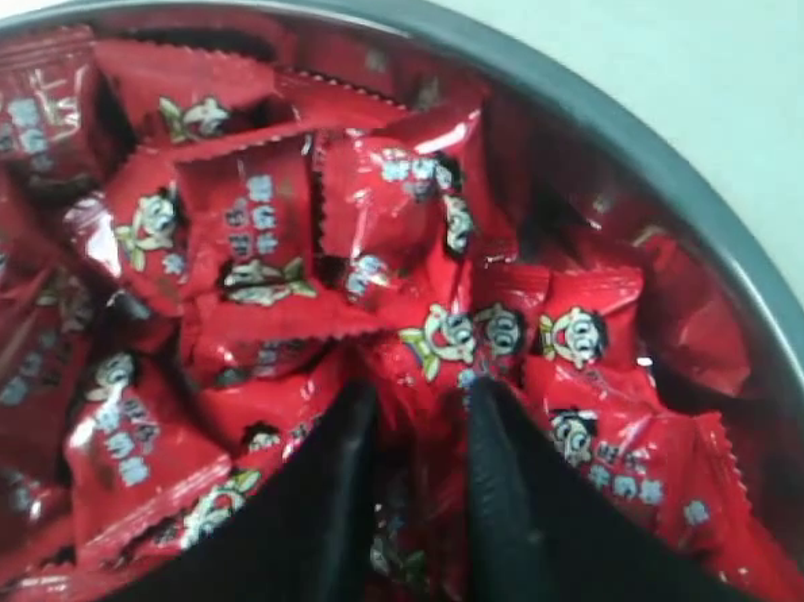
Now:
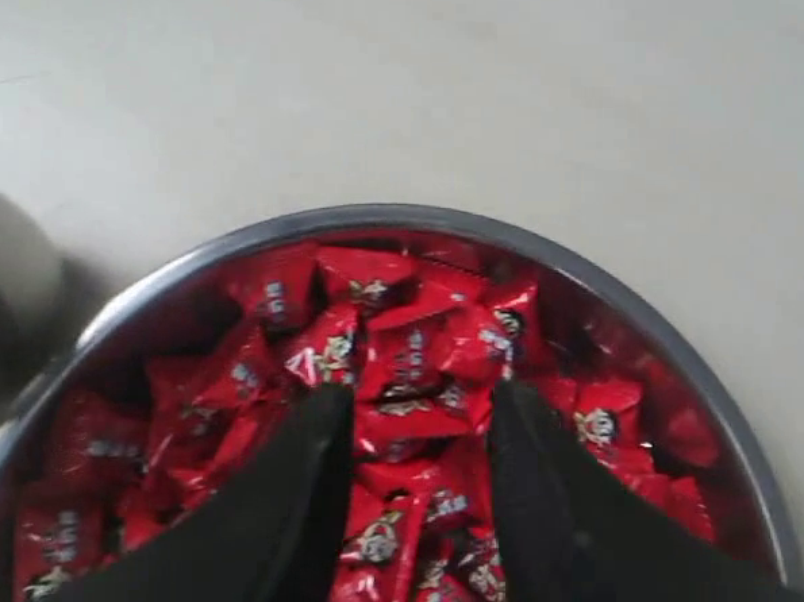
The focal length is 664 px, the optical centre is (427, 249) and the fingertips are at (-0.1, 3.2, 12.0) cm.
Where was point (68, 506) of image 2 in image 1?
out of view
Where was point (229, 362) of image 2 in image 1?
out of view
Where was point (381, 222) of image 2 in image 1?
out of view
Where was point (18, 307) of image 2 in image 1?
out of view
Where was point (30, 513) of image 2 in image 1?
out of view
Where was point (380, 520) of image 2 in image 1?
[225, 486]
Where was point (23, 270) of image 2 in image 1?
out of view
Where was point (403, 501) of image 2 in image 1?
[266, 445]
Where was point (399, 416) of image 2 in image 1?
[262, 306]
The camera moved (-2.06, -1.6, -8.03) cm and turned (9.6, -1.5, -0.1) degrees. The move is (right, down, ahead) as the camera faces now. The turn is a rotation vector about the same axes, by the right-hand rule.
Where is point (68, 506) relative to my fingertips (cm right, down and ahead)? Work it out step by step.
Same point in image 1: out of view, so can't triangulate
Depth by eye ≈ 18.4 cm
Right of the camera ≈ -9.8 cm
Down from the camera ≈ 7.0 cm
Offset = (right, down, depth) − fingertips = (-9.8, 7.0, 18.4) − (-0.1, 3.2, 12.0) = (-9.7, 3.8, 6.4) cm
If I closed now, would that point be between the fingertips? no
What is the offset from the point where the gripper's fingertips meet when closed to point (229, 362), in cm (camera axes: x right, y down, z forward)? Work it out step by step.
Same point in image 1: out of view, so can't triangulate
Depth by eye ≈ 19.7 cm
Right of the camera = (x − centre x) × depth / focal length = (229 − 427) × 19.7 / 664 = -5.9 cm
Down from the camera = (y − centre y) × depth / focal length = (362 − 249) × 19.7 / 664 = 3.4 cm
Offset = (right, down, depth) − fingertips = (-5.9, 3.4, 19.7) − (-0.1, 3.2, 12.0) = (-5.8, 0.2, 7.7) cm
If I closed now, would that point be between the fingertips? no
